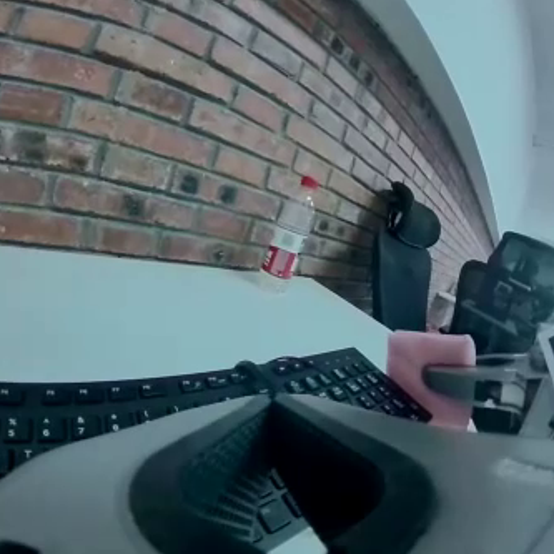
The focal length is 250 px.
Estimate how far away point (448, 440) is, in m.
0.052
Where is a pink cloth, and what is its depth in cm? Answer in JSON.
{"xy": [411, 351], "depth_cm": 24.9}
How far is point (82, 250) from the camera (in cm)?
35.8
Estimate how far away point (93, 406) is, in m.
0.121
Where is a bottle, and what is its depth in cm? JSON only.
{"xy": [296, 215], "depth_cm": 44.0}
